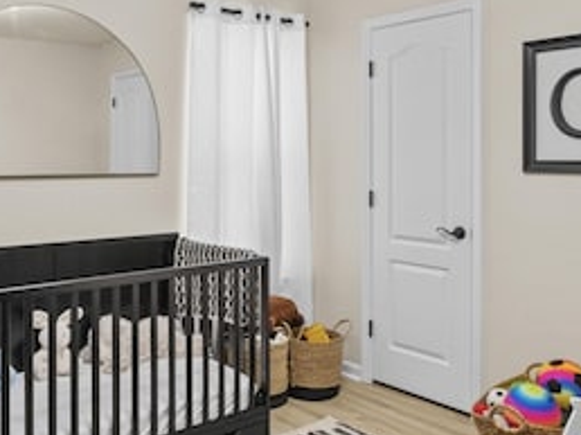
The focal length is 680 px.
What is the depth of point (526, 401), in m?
2.744
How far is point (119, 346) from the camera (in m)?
2.859
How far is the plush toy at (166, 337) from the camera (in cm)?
297.3
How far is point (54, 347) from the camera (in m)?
2.885
